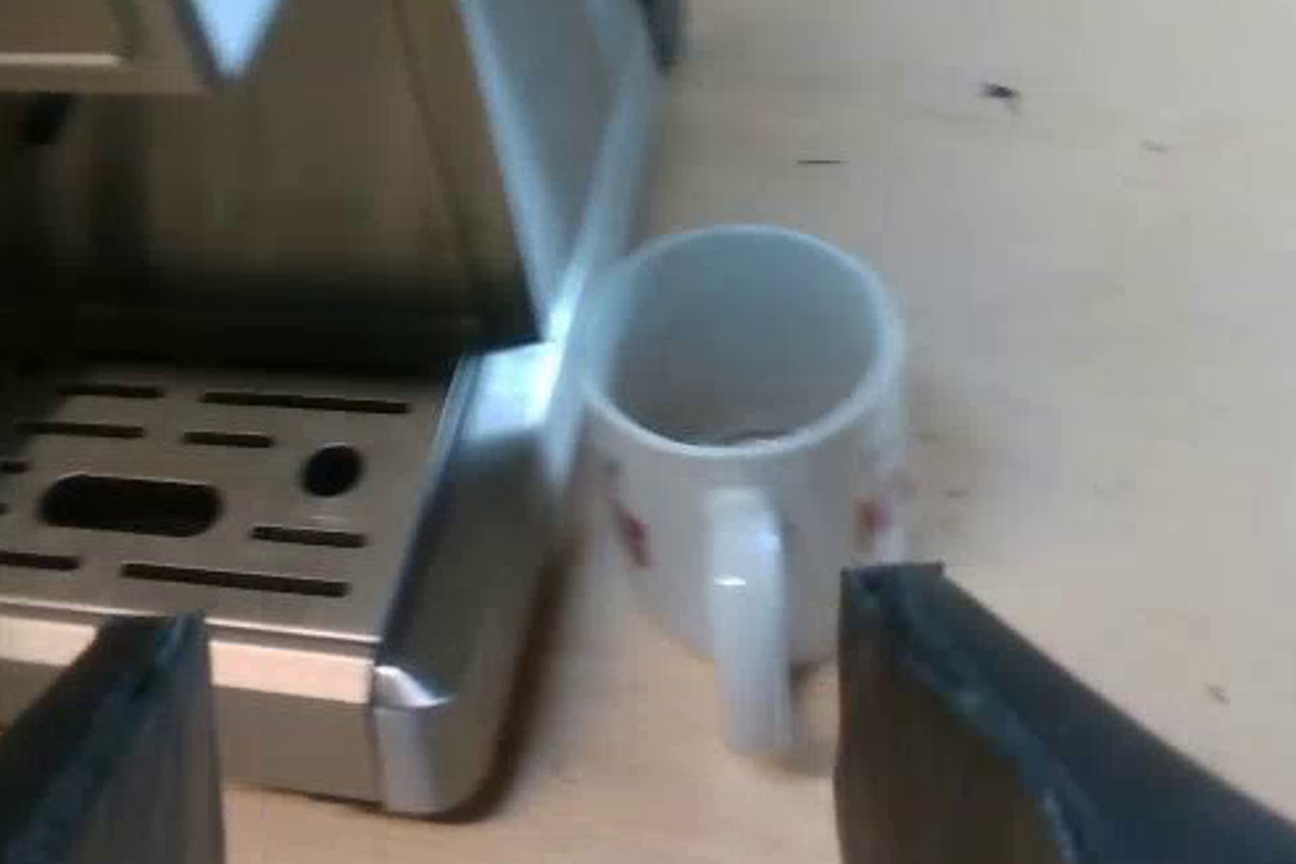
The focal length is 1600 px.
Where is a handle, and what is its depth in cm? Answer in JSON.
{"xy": [754, 617], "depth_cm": 37.0}
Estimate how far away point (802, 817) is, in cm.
41.4
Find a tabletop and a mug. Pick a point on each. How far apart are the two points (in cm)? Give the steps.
Tabletop: pixel (1102, 156), depth: about 56.3 cm
Mug: pixel (749, 393), depth: about 46.1 cm
Gap across the image: about 15.9 cm
Depth gap = 56.3 - 46.1 = 10.2 cm
Total distance = sqrt(gap across the image^2 + depth gap^2) = sqrt(15.9^2 + 10.2^2) = 18.9 cm
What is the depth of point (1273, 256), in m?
0.52
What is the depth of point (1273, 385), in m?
0.48
